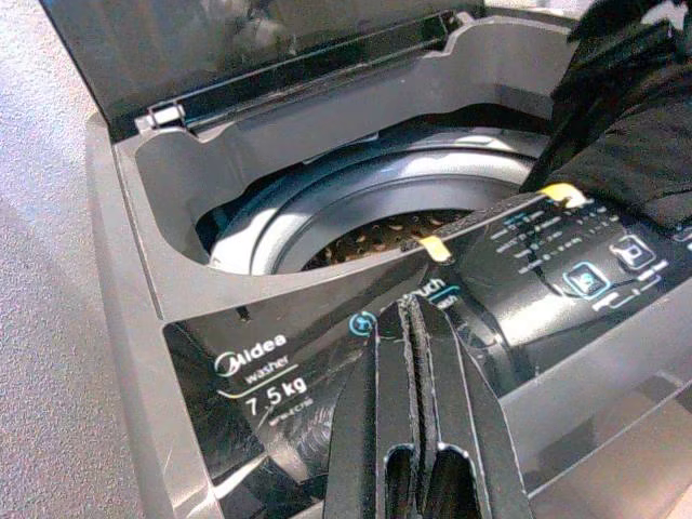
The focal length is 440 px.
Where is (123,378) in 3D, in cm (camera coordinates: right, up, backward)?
(-10.1, -5.5, -19.7)

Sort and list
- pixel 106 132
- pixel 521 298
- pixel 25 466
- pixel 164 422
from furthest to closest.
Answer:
pixel 106 132, pixel 25 466, pixel 521 298, pixel 164 422

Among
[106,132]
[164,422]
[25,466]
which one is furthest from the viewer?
[106,132]

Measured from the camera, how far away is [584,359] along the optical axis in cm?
17.7

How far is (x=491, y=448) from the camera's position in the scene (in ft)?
0.22

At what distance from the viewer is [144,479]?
0.16 metres

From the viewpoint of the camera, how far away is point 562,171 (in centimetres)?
25.1

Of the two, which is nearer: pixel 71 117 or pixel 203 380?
pixel 203 380

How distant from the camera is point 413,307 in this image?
0.313 ft

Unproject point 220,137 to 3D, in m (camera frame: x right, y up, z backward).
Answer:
(-0.121, 0.112, -0.414)

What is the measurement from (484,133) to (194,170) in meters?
0.35

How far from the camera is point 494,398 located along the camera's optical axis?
0.243 feet

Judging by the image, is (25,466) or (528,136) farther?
(528,136)

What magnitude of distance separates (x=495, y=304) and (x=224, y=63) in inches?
14.27

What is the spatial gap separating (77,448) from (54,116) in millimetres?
369

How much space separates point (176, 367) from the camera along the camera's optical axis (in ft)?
0.61

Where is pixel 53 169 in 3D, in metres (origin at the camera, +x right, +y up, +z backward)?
(-0.360, 0.107, -0.535)

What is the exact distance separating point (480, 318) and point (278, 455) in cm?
9.9

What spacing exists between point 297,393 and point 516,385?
0.277ft

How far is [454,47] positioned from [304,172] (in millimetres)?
221

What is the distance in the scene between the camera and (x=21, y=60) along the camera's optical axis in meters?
0.47

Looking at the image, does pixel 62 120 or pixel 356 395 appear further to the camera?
pixel 62 120

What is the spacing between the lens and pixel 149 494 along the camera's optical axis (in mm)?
158
